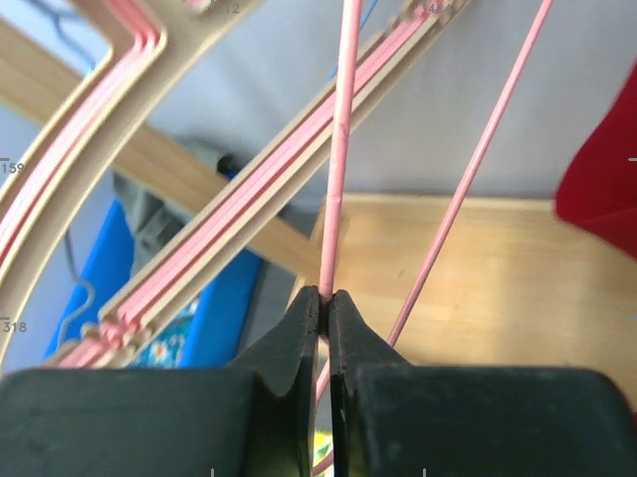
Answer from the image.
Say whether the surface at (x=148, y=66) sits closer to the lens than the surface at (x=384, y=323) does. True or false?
True.
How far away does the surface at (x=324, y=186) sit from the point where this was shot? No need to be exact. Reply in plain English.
About 67 cm from the camera.
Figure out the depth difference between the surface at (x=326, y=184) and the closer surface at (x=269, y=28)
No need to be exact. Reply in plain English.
Estimated 25 cm.
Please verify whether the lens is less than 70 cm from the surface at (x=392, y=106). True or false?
True.
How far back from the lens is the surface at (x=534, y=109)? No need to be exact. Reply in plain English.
Depth: 41 cm.
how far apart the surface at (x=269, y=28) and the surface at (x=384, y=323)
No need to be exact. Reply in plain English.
Close to 38 cm.
